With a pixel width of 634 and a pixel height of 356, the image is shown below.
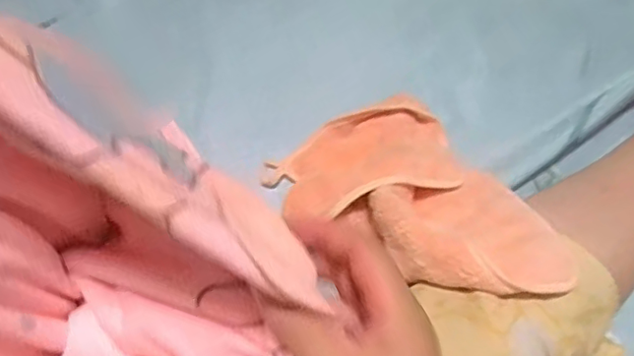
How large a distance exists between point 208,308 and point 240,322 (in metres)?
0.02

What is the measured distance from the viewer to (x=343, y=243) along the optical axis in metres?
0.30

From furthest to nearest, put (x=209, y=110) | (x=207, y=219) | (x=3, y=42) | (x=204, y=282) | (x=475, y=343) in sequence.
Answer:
1. (x=209, y=110)
2. (x=475, y=343)
3. (x=204, y=282)
4. (x=207, y=219)
5. (x=3, y=42)

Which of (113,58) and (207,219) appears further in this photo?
(113,58)

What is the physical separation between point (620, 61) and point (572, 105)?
4.29 inches

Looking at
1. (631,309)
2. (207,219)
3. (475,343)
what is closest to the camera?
(207,219)

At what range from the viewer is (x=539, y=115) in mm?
619

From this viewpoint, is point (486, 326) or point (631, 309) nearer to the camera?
point (486, 326)

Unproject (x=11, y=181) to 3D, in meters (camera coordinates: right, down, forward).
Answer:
(-0.153, 0.002, 0.291)

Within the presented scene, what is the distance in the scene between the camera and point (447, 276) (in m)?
0.44

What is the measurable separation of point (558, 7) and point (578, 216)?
0.31 meters

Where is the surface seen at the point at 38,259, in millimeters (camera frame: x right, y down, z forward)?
(-148, 43, 309)

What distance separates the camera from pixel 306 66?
0.65 metres

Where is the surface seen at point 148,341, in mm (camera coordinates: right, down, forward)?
(-95, 92, 327)

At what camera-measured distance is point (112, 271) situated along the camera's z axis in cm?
33.6

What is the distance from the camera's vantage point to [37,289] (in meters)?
0.31

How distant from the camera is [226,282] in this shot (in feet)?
0.99

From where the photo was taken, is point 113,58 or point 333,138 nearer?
point 333,138

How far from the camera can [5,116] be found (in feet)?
0.65

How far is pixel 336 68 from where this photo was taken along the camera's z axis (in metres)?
0.65

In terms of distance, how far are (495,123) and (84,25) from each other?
0.49 m

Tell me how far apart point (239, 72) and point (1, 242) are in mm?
397

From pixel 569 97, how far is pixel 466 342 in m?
0.35
